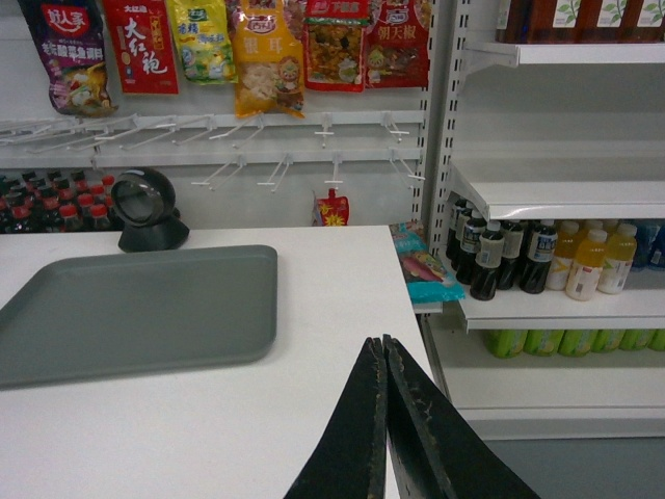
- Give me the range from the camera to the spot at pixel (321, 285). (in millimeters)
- Around 599 mm.
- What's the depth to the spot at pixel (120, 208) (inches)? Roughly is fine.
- Around 26 in.
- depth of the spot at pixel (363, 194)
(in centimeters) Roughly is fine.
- Around 120 cm.
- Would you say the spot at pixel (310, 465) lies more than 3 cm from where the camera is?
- Yes.
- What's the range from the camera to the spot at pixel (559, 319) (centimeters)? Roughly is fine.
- Around 102 cm.
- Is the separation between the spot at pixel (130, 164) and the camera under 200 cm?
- Yes.
